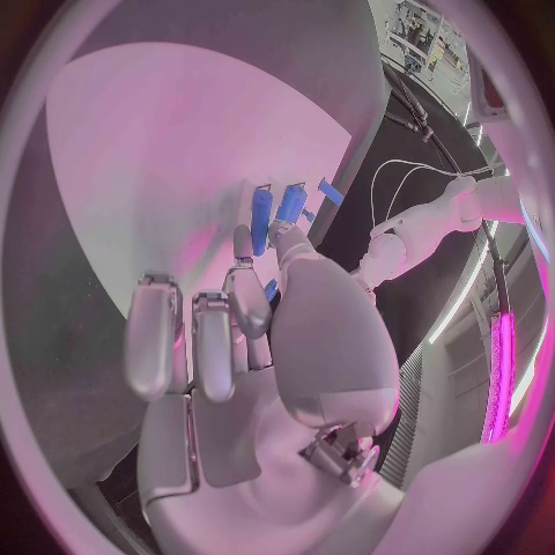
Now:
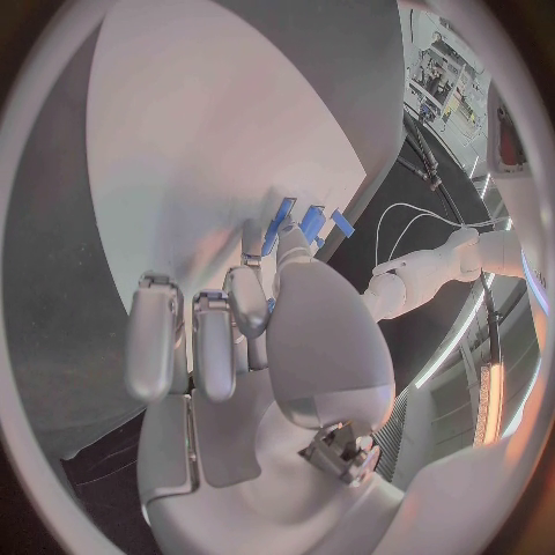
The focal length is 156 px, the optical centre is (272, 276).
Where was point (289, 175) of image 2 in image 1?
[260, 163]
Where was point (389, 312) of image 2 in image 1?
[390, 273]
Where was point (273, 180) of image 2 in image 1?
[244, 174]
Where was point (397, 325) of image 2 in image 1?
[402, 282]
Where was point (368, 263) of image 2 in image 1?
[365, 225]
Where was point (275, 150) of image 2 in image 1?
[239, 145]
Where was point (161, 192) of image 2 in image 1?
[137, 223]
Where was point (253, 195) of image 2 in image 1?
[226, 194]
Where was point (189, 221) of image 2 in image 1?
[169, 237]
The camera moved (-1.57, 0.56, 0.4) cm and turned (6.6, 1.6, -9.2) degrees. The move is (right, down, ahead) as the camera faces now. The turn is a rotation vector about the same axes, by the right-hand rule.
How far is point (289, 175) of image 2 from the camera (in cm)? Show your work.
In image 1: (260, 163)
Lens distortion: too large to triangulate
Depth by eye ≈ 11.5 cm
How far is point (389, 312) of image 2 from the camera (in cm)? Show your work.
In image 1: (390, 273)
Lens distortion: too large to triangulate
Depth by eye ≈ 30.2 cm
